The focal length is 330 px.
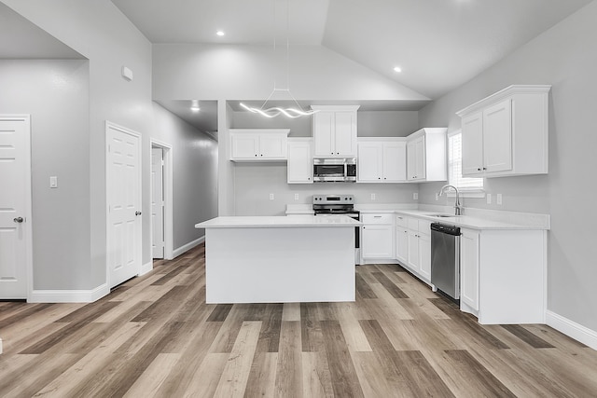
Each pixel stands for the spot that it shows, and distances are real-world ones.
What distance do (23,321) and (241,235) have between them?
2224 millimetres

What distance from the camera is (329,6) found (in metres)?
4.27

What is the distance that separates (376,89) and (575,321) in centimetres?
404

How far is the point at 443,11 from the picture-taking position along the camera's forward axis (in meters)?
3.43

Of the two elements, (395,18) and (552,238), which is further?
(395,18)

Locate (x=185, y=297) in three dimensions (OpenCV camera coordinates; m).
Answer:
(-1.35, 1.18, 3.93)

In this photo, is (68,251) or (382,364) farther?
(68,251)

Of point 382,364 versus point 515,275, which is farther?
point 515,275

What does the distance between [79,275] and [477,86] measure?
5.31m

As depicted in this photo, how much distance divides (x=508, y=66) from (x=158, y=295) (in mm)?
4815

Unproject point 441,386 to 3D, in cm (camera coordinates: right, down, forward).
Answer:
(91, 119, 209)

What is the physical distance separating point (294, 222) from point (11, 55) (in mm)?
3510

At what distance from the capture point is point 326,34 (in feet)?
16.5

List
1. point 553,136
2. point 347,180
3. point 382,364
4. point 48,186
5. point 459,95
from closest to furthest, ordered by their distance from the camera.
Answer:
1. point 382,364
2. point 553,136
3. point 48,186
4. point 459,95
5. point 347,180

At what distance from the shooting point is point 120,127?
434 centimetres

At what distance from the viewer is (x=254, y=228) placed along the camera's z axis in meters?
3.57

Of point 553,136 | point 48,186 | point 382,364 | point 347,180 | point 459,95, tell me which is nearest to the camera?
point 382,364

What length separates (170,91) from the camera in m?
5.32

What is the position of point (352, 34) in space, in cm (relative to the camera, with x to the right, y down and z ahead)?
(76, -232, 464)

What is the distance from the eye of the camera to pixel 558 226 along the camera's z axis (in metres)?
2.94

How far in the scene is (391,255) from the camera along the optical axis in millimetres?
5625

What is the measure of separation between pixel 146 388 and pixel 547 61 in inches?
165

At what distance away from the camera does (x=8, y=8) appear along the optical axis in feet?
8.70
